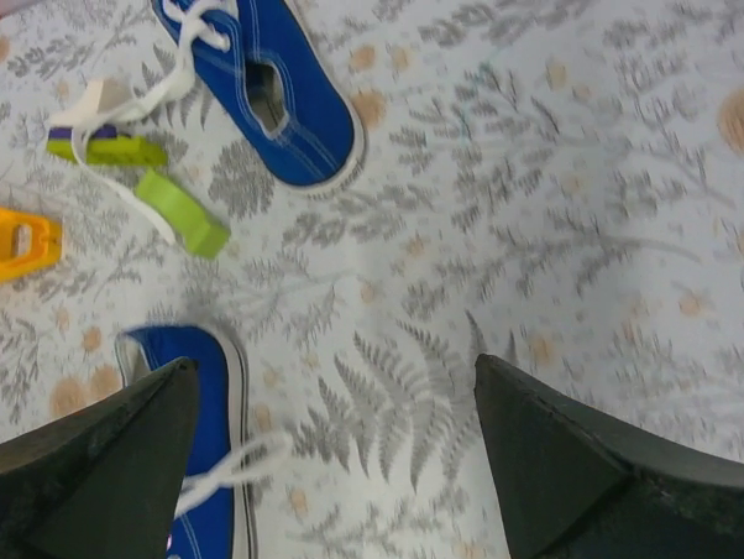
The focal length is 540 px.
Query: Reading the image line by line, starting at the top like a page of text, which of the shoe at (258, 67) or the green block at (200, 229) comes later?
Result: the green block
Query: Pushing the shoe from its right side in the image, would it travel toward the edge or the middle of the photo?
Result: the edge
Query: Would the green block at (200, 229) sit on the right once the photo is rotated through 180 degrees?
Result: yes
